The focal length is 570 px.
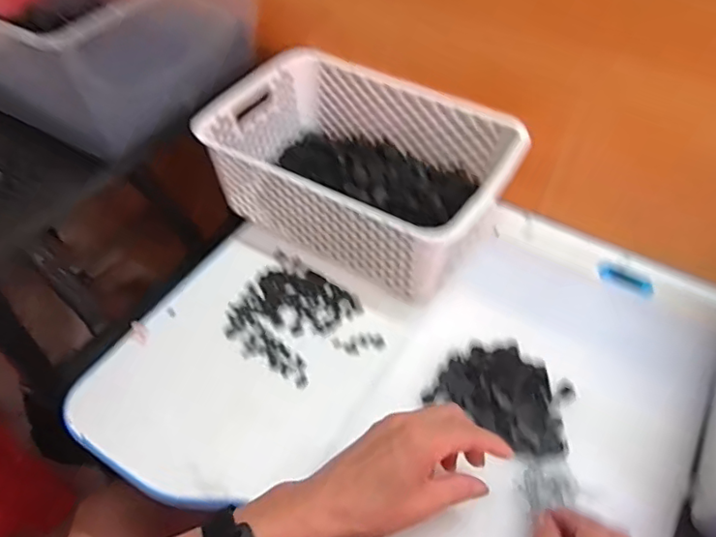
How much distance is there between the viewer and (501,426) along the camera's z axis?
0.484 meters

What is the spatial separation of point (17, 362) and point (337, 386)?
0.371 metres

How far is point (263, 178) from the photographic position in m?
0.605

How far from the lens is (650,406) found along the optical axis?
1.652 feet

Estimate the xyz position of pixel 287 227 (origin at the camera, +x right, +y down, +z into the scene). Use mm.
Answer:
(-79, -44, 639)

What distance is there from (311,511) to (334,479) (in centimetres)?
2.5

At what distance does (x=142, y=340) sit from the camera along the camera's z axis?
56.1 cm

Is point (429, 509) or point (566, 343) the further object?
point (566, 343)

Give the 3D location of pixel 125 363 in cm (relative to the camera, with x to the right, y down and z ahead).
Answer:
(-22.4, 9.2, 54.1)

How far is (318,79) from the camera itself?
2.359 ft

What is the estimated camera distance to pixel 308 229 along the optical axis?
0.623 meters

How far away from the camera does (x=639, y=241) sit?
1.992 ft

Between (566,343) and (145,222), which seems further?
(145,222)

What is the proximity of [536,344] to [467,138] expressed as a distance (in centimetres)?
24.6

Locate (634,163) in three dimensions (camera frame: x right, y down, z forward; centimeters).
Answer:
(28.2, -10.7, 59.5)

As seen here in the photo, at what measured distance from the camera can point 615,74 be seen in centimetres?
57.7

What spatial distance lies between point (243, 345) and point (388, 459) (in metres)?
0.234

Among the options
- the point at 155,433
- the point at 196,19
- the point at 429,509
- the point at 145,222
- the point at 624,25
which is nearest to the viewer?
the point at 429,509

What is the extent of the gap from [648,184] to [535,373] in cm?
23.3

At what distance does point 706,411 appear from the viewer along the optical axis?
487mm

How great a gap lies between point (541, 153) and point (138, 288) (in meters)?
0.520

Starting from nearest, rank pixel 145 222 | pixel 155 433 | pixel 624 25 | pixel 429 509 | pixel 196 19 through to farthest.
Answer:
pixel 429 509
pixel 155 433
pixel 624 25
pixel 196 19
pixel 145 222

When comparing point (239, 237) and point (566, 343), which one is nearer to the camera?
point (566, 343)
